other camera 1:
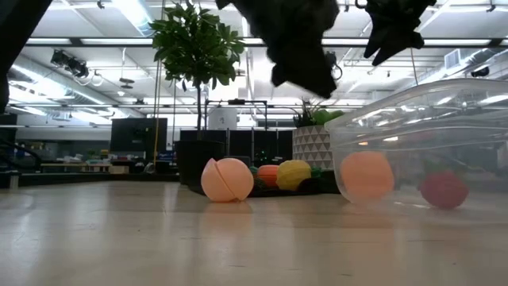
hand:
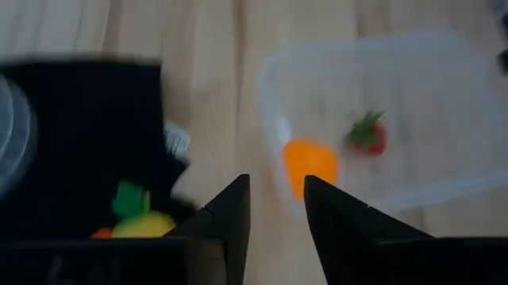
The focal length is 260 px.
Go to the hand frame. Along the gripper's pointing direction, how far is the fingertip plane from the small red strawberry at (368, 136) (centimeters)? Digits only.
13
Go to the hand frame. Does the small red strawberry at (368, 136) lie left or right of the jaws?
right
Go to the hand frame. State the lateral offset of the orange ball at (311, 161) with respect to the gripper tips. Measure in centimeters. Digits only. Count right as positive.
+3
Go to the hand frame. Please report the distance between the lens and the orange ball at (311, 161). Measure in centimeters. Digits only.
21
